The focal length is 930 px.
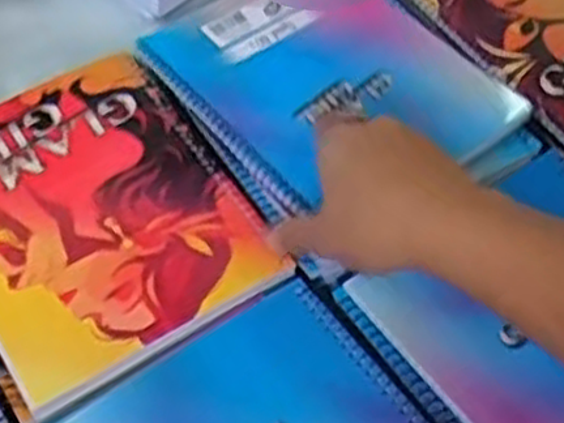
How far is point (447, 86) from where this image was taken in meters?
0.54

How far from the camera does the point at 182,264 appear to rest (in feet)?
1.60

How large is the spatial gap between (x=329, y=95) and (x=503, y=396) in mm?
208

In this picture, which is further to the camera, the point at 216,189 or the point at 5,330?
the point at 216,189

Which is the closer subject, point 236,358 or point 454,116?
point 236,358

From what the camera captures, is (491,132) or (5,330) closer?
(5,330)

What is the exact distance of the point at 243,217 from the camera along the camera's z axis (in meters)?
0.51

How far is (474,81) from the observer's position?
0.54 metres

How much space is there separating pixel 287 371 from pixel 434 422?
0.07 meters

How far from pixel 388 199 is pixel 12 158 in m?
0.24

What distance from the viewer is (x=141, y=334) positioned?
0.46 meters

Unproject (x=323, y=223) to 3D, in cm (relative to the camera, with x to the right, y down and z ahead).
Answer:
(2.0, 0.6, 44.4)

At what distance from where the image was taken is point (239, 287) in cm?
47.6

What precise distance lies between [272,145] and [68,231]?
0.392 ft

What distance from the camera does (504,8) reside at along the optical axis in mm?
584

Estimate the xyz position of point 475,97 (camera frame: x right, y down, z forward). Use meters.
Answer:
(0.112, -0.066, 0.535)

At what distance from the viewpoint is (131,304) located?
473 millimetres

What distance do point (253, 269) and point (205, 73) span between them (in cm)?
14.3

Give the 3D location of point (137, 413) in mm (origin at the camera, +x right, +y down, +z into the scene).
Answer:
(-67, 94, 437)

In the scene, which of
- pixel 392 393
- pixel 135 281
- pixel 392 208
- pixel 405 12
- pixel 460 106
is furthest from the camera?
pixel 405 12

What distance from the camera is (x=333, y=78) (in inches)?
21.91

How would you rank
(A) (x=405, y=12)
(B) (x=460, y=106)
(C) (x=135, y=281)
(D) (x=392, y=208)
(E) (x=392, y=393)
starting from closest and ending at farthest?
(D) (x=392, y=208)
(E) (x=392, y=393)
(C) (x=135, y=281)
(B) (x=460, y=106)
(A) (x=405, y=12)
